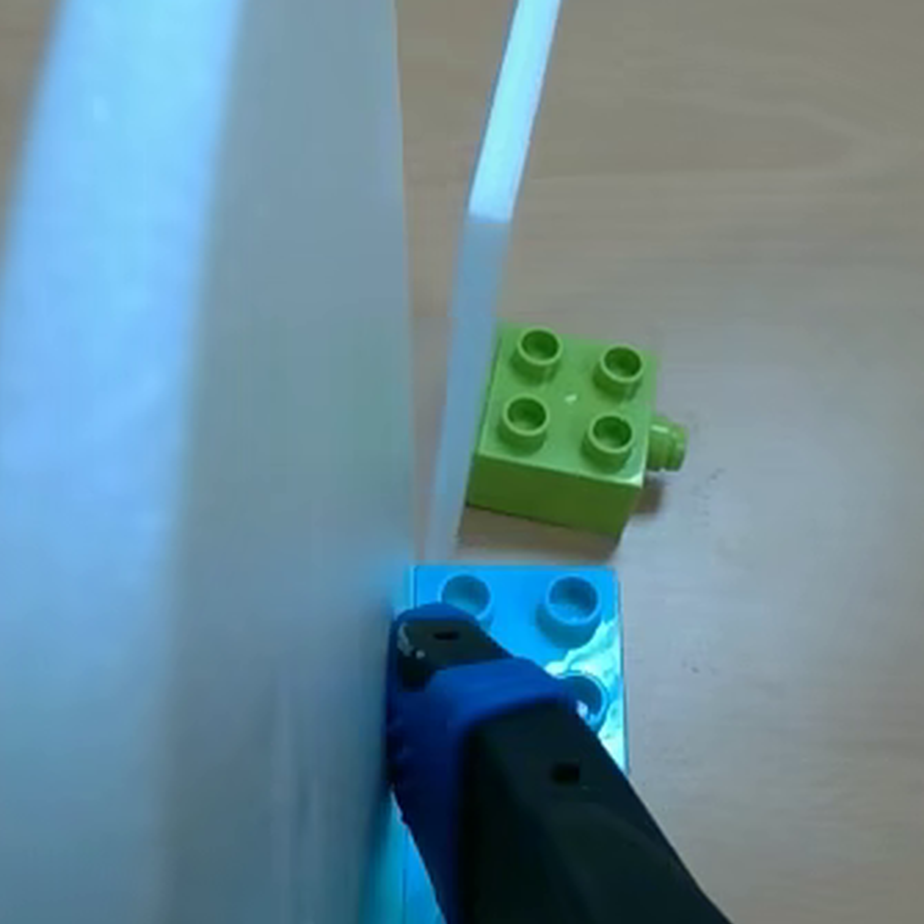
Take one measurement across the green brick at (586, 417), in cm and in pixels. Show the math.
Actual size ≈ 3.6 cm
Opposite edges: (563, 526), (602, 342)
Size in the image = √((602 − 563)² + (526 − 342)²) = 188 px
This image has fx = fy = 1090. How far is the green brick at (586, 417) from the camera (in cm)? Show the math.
Depth = focal length × actual size / size in the image = 1090 × 3.6 / 188 = 20.9 cm
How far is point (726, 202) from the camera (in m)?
0.264
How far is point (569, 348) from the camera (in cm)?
20.9
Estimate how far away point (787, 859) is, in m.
0.196
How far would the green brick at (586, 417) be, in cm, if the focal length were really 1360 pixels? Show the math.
Depth = focal length × actual size / size in the image = 1360 × 3.6 / 188 = 26.0 cm
